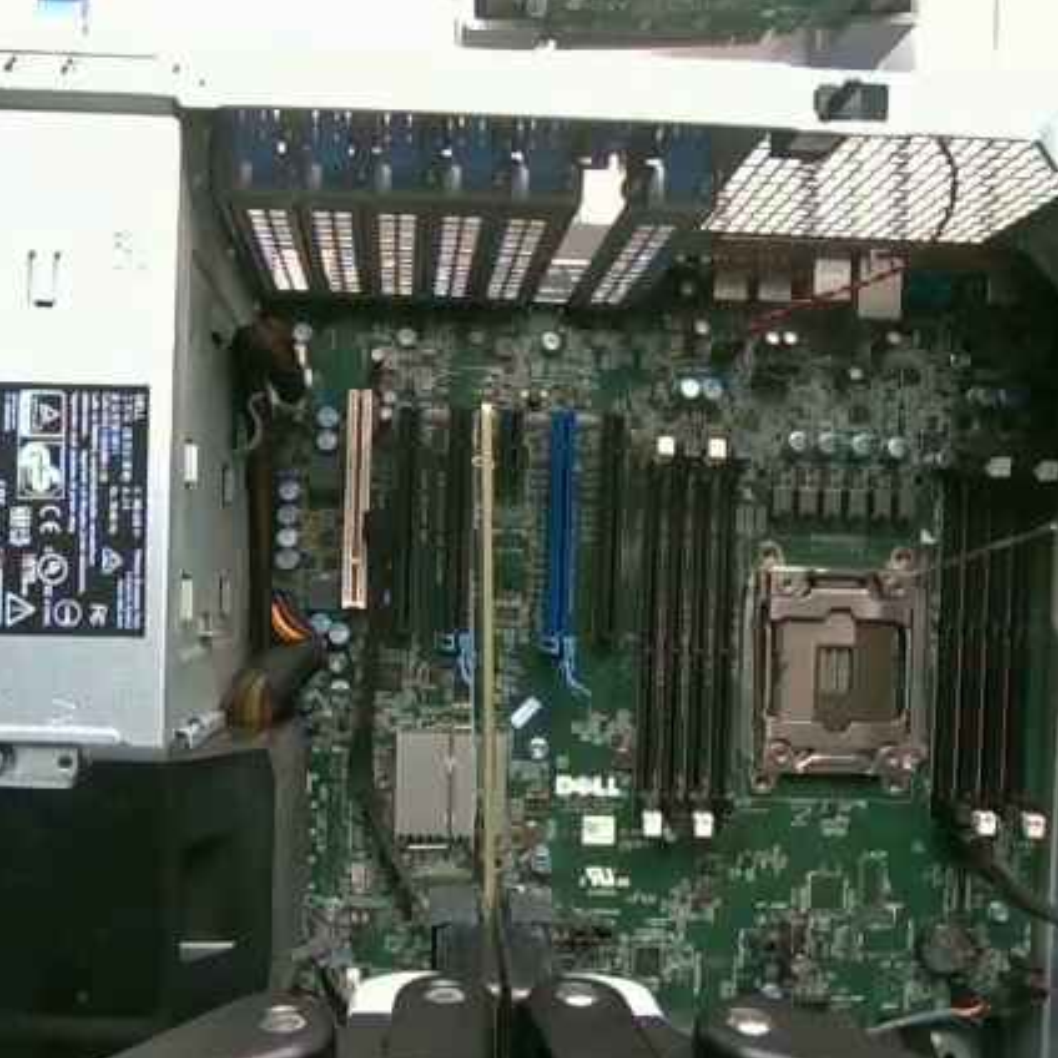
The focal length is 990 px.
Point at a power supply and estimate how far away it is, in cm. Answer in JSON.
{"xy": [46, 517], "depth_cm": 25.0}
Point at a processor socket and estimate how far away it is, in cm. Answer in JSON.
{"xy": [837, 677], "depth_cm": 40.2}
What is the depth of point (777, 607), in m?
0.398
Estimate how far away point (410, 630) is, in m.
0.391
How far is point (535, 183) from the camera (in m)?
0.289
